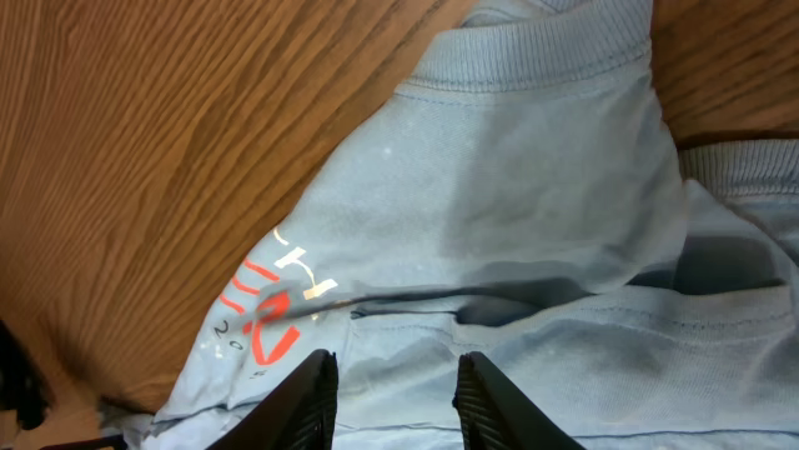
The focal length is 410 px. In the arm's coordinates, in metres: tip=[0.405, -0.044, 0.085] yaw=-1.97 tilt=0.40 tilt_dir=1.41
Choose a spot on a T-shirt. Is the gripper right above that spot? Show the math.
T-shirt: at (501, 231)
Going straight down, the gripper lands at: (473, 221)
Offset right in the picture ≈ 0.011 m
Offset up in the picture ≈ -0.003 m
Picture right, in the arm's axes = (cos(yaw), sin(yaw)) = (cos(-1.97), sin(-1.97)) = (-0.389, -0.921)
Picture up, in the arm's axes = (-sin(yaw), cos(yaw)) = (0.921, -0.389)
Move = offset right × picture right + offset up × picture up = 0.011 × (-0.389, -0.921) + (-0.003) × (0.921, -0.389) = (-0.007, -0.009) m
Target = tip + move = (0.405, -0.044) + (-0.007, -0.009) = (0.398, -0.053) m
Length of the move = √((-0.007)² + (-0.009)²) = 0.011 m
Lined up (within 0.02 m)? 0.011 < 0.02, so yes
